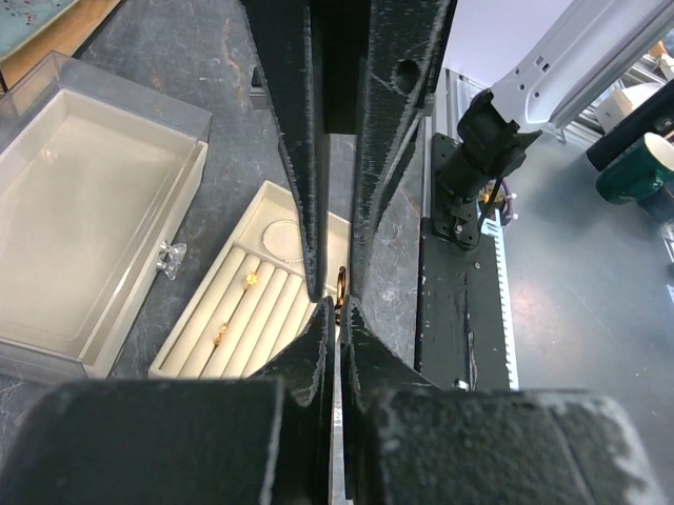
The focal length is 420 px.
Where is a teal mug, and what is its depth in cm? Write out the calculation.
Pixel: (645, 167)
Edge pixels: (623, 154), (654, 192)
Span in pixels = √((654 - 623)² + (192 - 154)²) = 49 px
Actual span ≈ 8.3 cm
Distance = focal length × actual span / span in pixels = 420 × 8.3 / 49 = 71.1 cm
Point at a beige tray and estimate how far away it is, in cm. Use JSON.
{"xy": [265, 315], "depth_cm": 38.7}
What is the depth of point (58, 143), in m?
0.36
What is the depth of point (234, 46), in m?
0.58
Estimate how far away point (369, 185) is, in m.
0.13
